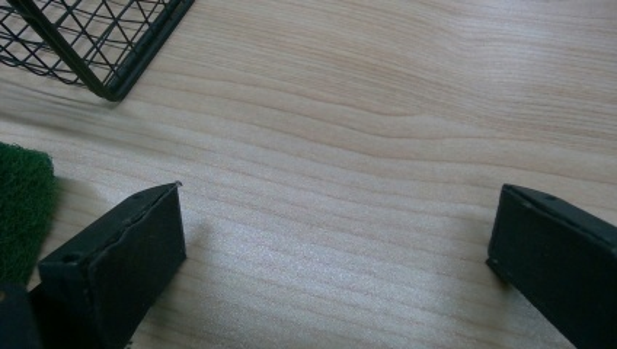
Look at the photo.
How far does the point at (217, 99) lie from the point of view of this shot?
123 millimetres.
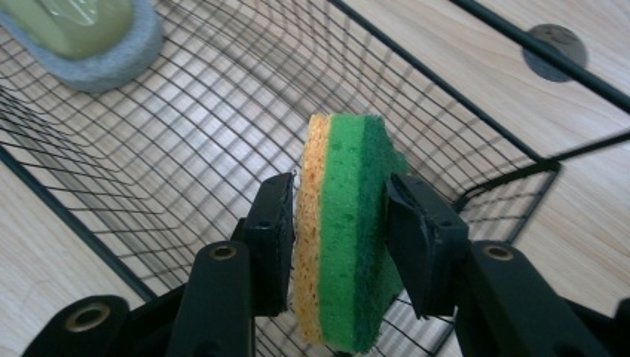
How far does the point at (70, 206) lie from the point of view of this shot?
197 millimetres.
